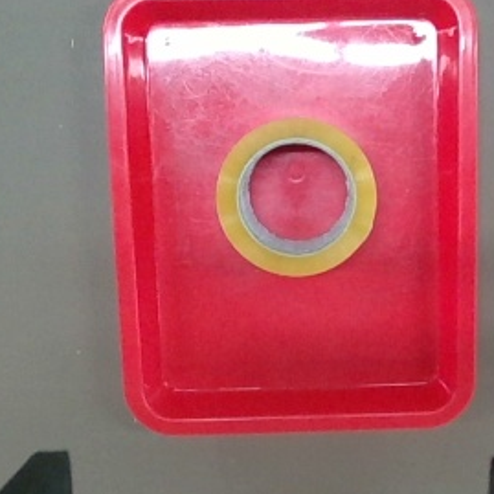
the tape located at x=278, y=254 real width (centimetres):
11
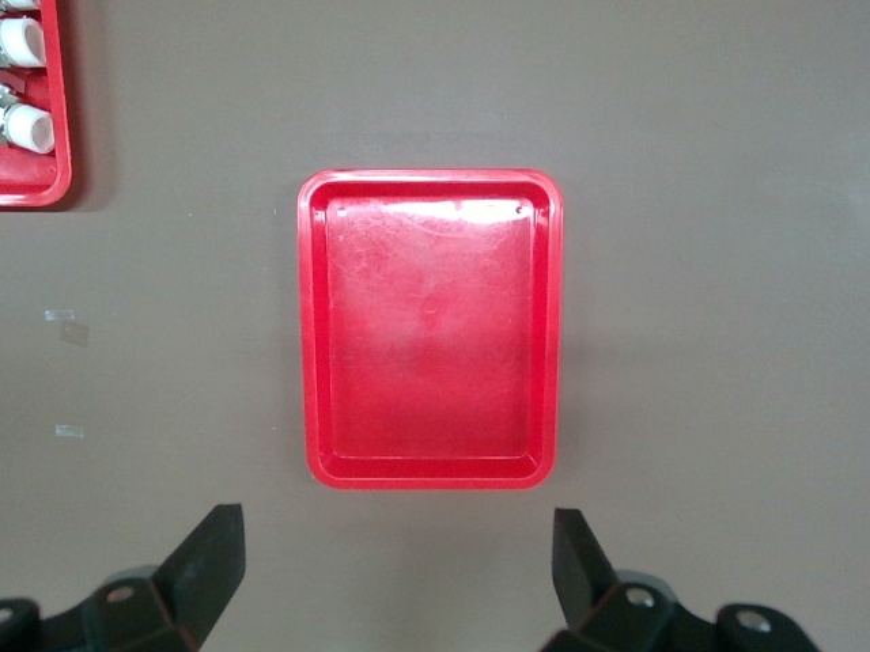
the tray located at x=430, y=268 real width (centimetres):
26
